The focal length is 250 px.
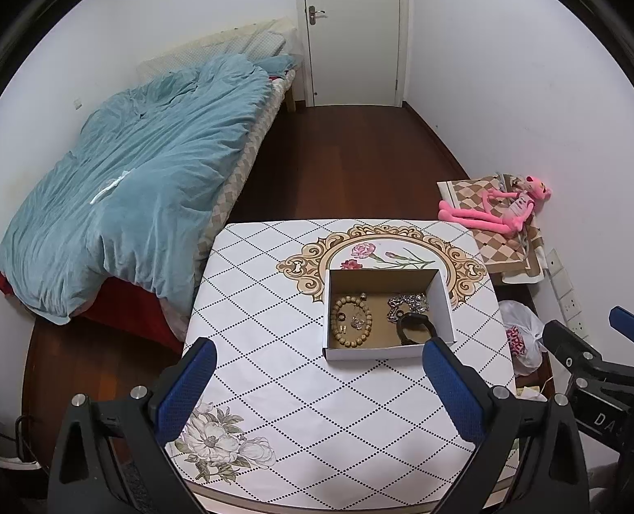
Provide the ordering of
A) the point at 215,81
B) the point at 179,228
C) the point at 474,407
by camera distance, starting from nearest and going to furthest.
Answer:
the point at 474,407, the point at 179,228, the point at 215,81

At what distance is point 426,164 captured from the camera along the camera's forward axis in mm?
1419

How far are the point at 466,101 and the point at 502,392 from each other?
61.39 inches

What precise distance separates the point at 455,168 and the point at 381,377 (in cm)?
148.3

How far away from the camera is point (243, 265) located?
0.467m

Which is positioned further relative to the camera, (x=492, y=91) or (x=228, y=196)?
(x=492, y=91)

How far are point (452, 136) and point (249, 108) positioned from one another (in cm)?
126.8

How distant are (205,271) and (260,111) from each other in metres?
0.750

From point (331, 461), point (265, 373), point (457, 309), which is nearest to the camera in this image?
point (331, 461)

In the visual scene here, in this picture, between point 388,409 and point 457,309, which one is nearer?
point 388,409

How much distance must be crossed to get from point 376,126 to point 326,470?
2.075 metres

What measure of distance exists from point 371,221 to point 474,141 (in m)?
1.094

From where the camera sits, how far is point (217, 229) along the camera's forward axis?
572mm

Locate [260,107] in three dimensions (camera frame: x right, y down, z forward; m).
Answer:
(-0.233, -0.624, 0.891)

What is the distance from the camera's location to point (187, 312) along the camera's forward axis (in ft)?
1.398

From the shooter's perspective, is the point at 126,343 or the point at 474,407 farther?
the point at 126,343

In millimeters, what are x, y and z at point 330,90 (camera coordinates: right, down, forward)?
(120, -1561, 1961)

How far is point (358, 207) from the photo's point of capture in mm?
1201

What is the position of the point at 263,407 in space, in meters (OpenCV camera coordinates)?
(-0.078, 0.218, 0.312)

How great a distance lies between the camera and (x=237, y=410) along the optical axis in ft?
1.010

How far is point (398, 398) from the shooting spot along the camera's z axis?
0.308 meters

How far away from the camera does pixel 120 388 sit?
691 millimetres

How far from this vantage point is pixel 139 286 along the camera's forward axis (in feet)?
1.370
